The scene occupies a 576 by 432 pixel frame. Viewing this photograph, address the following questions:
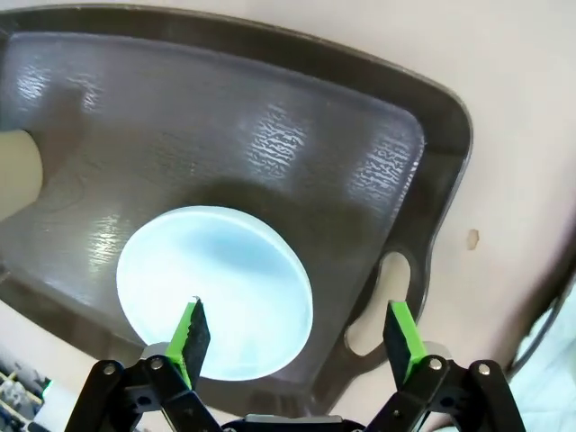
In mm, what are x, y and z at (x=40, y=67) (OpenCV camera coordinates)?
(-196, -122, 184)

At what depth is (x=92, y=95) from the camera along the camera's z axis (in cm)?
19.0

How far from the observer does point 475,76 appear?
0.545 ft

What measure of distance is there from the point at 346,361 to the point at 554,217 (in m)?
0.195

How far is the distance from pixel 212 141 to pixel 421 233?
0.139 m

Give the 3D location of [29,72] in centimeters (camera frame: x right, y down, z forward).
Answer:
(-21.0, -12.1, 18.4)

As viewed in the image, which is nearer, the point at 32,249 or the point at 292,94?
the point at 292,94

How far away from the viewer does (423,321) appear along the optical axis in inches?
9.07

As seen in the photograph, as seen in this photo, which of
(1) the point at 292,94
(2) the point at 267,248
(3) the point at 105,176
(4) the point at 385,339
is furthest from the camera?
(3) the point at 105,176

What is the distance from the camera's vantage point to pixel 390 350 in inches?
4.77

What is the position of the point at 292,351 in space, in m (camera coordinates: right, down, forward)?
(0.002, 0.074, 0.178)

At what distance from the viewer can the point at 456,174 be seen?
0.539ft

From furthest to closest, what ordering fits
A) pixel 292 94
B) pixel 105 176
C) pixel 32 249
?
pixel 32 249
pixel 105 176
pixel 292 94

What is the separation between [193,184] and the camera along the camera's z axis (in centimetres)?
20.7

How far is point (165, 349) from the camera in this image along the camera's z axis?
0.106 metres

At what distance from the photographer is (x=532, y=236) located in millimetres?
197

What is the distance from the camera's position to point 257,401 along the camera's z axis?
261 mm

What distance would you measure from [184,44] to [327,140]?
10.8 cm

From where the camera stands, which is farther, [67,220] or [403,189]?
[67,220]

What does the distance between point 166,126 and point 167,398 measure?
165 mm

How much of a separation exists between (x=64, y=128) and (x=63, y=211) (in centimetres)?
6.8

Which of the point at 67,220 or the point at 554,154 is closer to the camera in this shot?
the point at 554,154

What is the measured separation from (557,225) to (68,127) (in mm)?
378
